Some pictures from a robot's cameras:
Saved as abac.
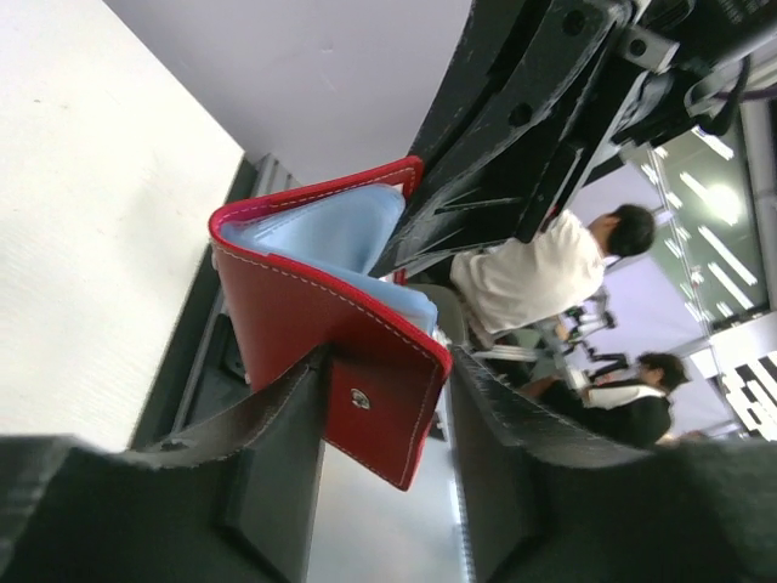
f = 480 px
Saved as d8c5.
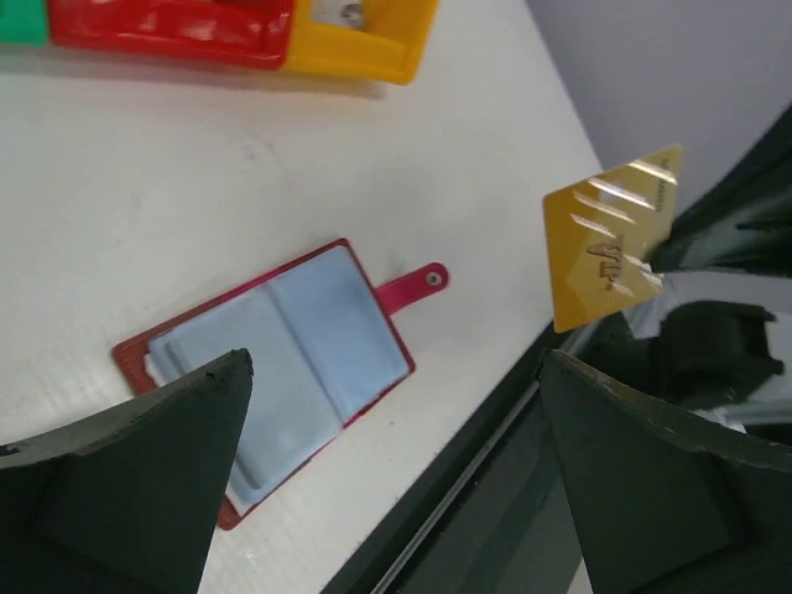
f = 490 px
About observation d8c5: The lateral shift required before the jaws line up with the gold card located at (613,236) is 9.1 cm to the right.
